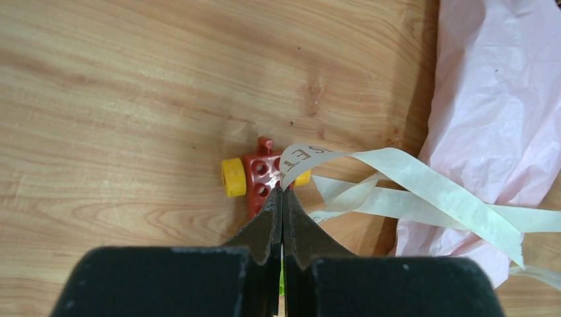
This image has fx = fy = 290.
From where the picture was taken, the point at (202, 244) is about 0.22 m away.
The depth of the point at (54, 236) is 0.18 m.
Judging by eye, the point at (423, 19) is 0.26 m from the camera.
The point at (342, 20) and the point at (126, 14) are 0.15 m apart.
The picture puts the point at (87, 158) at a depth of 0.18 m.
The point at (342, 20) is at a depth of 0.23 m.
